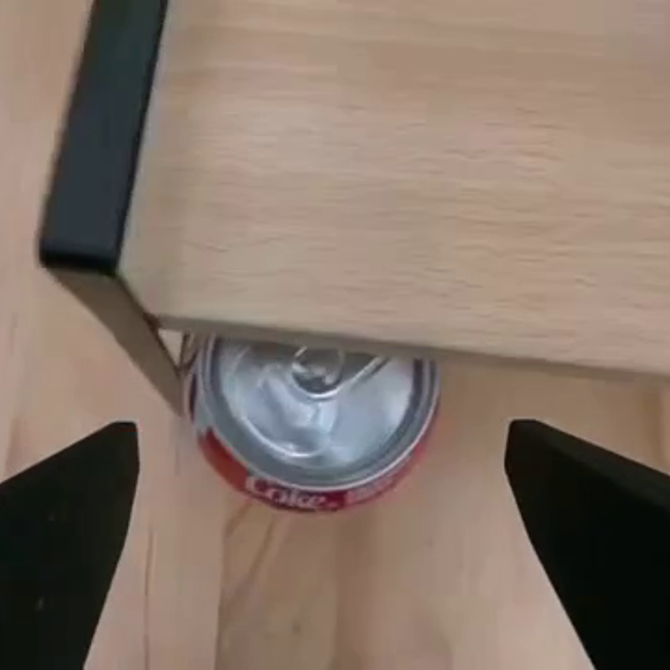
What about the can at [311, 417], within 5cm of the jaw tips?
yep
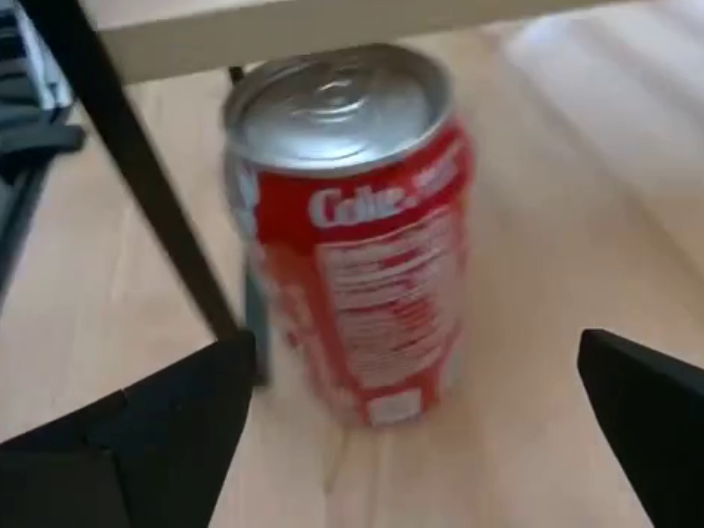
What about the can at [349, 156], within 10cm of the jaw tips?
yep
